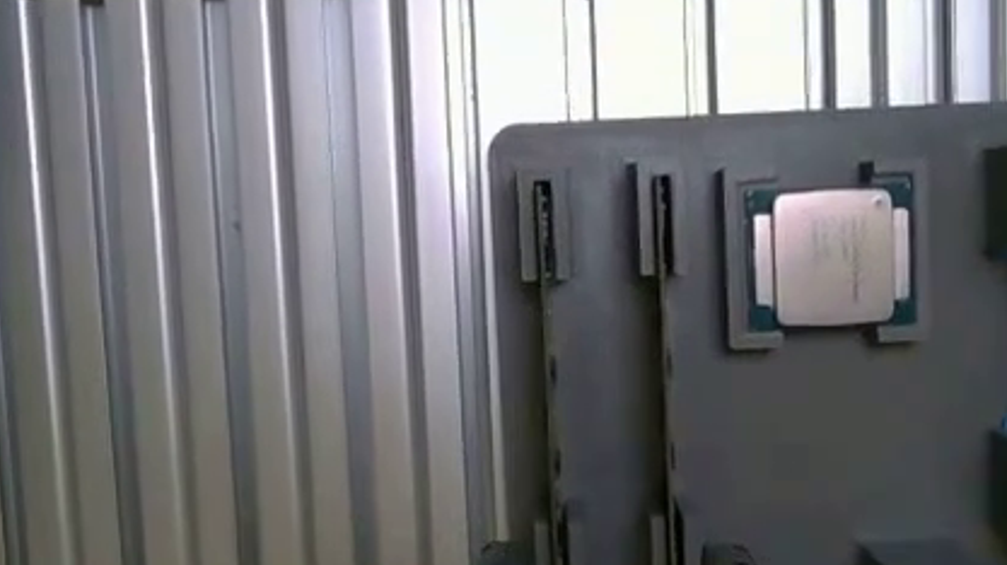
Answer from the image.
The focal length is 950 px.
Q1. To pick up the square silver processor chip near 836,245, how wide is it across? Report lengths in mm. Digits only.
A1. 39

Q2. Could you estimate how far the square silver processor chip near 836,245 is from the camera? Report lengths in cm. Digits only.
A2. 29.6

